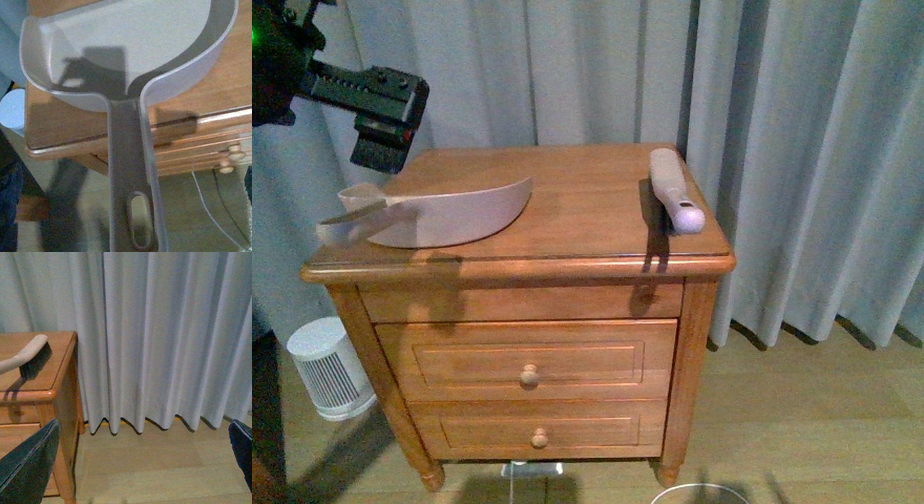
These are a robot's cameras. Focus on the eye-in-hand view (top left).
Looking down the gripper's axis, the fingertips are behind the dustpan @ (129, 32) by 24.4 cm.
